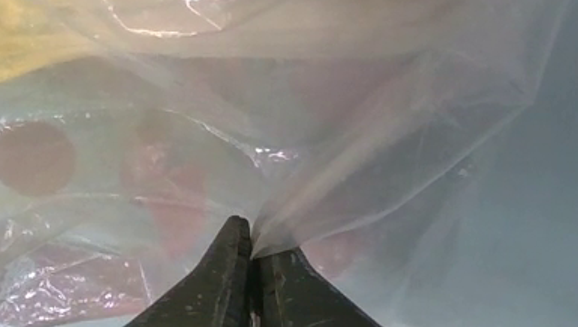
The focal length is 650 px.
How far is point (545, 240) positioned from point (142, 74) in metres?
0.115

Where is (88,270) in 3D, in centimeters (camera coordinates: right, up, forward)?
(-6.8, -3.6, 21.6)

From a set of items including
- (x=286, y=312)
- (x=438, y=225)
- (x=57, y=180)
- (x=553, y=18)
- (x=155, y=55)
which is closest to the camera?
(x=286, y=312)

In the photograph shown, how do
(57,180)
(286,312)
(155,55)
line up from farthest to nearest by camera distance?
(57,180) > (155,55) > (286,312)

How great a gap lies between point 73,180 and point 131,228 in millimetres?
25

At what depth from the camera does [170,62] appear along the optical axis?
18.1 centimetres

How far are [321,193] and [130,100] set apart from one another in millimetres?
64

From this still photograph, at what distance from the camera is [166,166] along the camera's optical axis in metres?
0.192

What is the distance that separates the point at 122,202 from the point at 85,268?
0.105 feet

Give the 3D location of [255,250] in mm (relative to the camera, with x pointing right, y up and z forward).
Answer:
(-6, -16, 119)

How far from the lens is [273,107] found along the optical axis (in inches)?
6.85

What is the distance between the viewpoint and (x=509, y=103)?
0.467 ft

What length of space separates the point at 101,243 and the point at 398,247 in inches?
3.96

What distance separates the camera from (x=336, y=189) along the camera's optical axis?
0.169 meters

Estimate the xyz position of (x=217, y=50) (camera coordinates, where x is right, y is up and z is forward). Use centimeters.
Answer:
(-2.0, 3.1, 17.5)

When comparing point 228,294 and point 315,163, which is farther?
point 315,163

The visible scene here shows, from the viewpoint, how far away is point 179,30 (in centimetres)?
17.7

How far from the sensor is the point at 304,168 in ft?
0.568

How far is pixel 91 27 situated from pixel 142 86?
0.023 meters

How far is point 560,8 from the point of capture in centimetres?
13.3

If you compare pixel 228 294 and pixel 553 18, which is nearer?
pixel 228 294

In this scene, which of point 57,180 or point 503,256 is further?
point 57,180

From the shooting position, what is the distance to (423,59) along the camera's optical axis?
154mm
